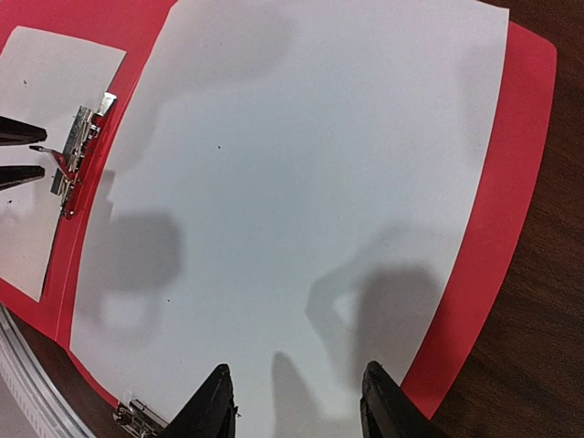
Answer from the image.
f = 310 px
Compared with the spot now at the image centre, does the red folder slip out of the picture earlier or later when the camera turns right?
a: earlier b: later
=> a
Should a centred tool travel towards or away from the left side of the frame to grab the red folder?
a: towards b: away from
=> a
